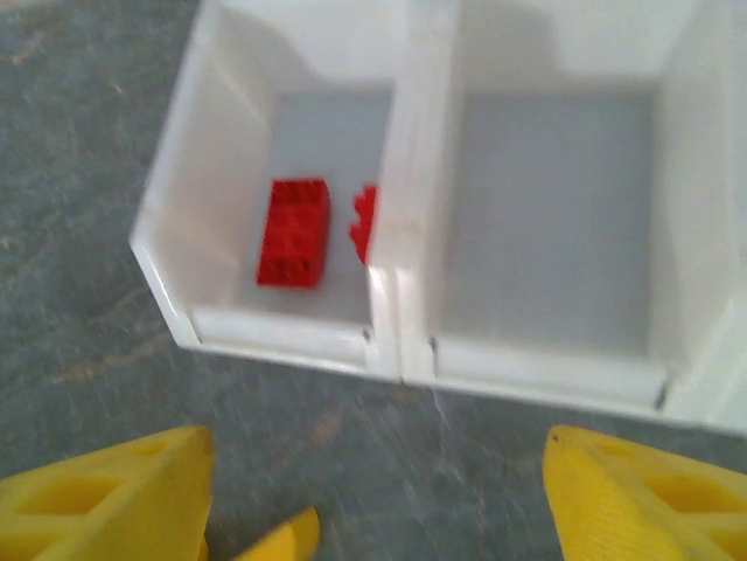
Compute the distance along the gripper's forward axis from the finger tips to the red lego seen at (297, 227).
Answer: I'd say 169 mm.
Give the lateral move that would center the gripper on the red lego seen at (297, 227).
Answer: Approximately 45 mm to the left.
